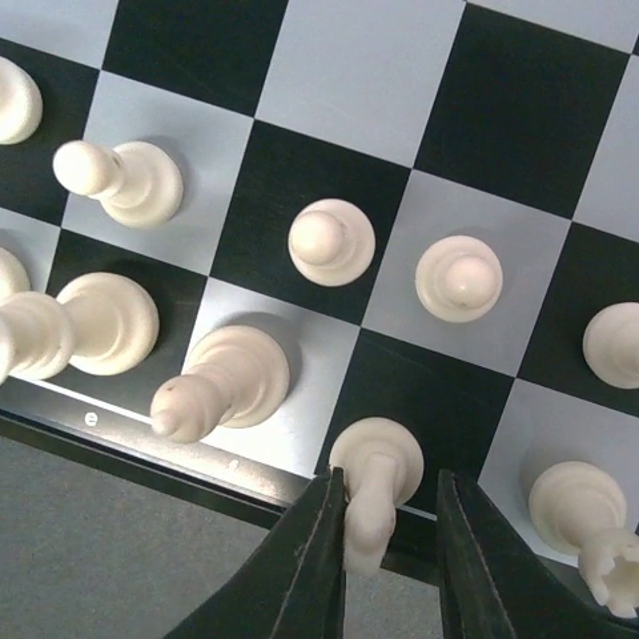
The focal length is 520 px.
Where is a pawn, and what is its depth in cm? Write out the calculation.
Location: (135, 180)
Opposite edges: (61, 185), (181, 185)
Size in the image = 181 - 61 = 120 px
True size: about 2.1 cm
Depth = focal length * true size / size in the image = 520 * 2.1 / 120 = 9.1 cm
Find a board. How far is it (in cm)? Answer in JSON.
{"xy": [617, 145], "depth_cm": 9.5}
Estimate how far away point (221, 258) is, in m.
0.101
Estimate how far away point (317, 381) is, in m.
0.102
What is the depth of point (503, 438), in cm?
10.1
